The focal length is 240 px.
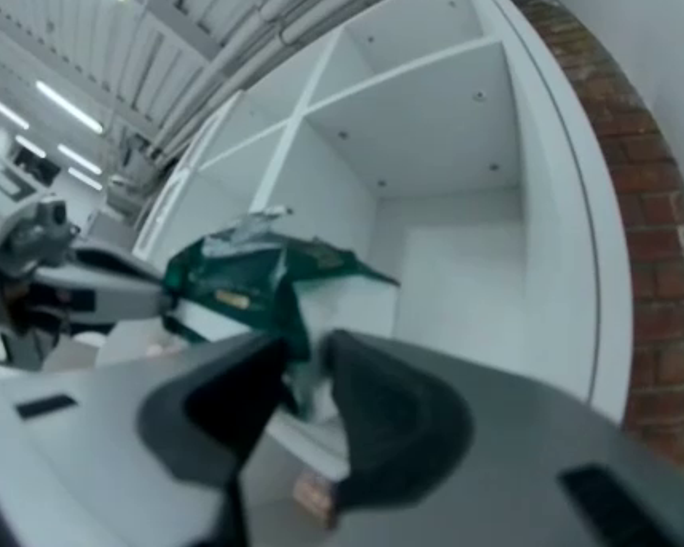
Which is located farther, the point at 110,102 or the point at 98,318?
the point at 110,102

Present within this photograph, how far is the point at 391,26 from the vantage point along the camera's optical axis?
325 millimetres

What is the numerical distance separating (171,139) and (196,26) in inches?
54.47

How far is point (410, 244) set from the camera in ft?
1.342

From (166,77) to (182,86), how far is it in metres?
0.202

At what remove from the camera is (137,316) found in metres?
0.142

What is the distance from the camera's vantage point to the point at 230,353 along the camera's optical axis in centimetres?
8.8

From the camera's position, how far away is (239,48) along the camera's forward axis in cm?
87.5

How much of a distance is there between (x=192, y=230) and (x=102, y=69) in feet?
10.349

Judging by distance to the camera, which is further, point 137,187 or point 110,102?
point 137,187

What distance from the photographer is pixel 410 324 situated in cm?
37.5

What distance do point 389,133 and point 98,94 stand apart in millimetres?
3806

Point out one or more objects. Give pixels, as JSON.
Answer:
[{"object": "pack", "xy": [267, 278]}]

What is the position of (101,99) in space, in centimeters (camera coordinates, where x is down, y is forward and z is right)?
(-200.6, 155.9, -298.1)

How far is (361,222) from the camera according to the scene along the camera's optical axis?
423 millimetres

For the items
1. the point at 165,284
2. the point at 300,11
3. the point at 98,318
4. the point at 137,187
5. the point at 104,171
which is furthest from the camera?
the point at 104,171

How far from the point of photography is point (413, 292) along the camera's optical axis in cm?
38.6

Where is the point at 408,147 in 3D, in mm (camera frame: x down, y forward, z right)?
(-172, 305, 99)
